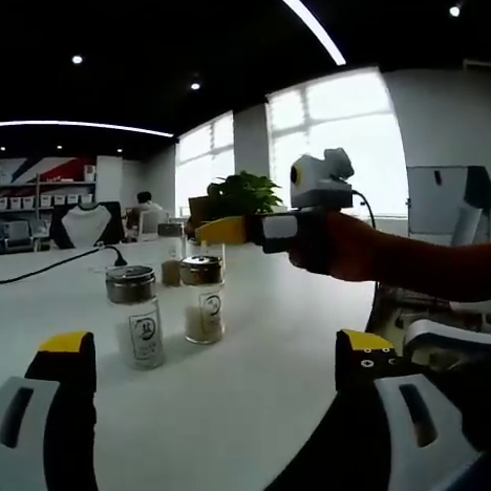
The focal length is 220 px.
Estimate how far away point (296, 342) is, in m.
0.21
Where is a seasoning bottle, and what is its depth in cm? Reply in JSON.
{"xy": [131, 283], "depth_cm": 16.1}
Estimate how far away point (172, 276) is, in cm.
41.8
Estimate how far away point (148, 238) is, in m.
2.59
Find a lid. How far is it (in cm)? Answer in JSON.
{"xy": [201, 270], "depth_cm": 21.2}
